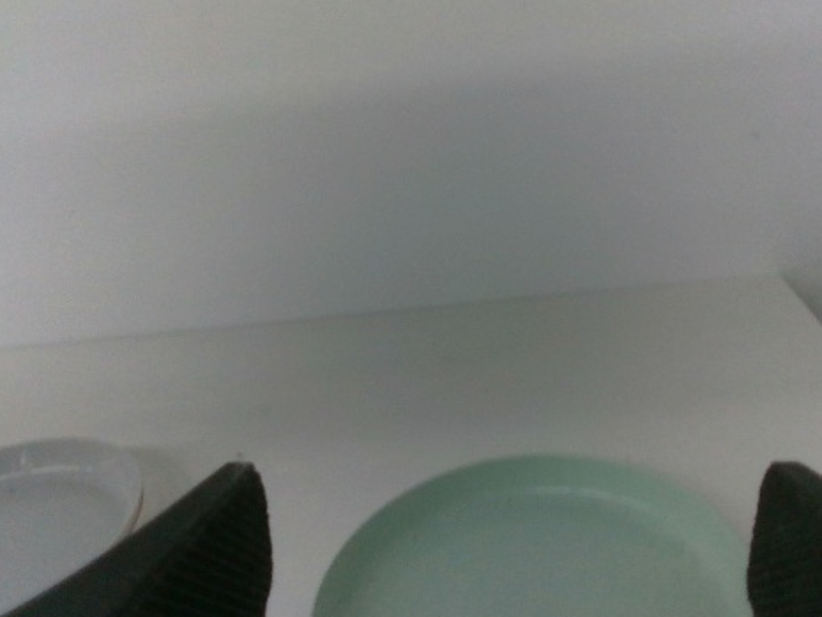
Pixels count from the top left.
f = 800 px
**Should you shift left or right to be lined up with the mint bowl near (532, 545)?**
Right

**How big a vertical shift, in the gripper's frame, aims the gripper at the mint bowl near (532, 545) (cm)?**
Down: 16.3 centimeters

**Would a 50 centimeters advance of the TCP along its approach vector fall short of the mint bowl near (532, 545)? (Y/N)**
N

